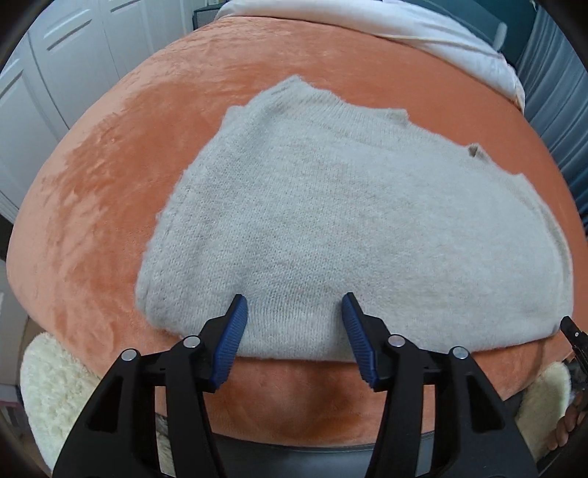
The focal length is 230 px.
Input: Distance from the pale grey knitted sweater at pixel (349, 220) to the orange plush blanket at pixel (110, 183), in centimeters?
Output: 23
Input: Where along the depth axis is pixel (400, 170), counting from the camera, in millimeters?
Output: 186
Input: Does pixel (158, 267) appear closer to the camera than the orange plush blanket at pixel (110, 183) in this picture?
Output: yep
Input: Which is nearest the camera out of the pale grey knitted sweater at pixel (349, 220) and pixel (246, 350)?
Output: pixel (246, 350)
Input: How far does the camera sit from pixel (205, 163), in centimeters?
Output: 15
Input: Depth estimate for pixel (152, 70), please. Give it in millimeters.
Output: 294
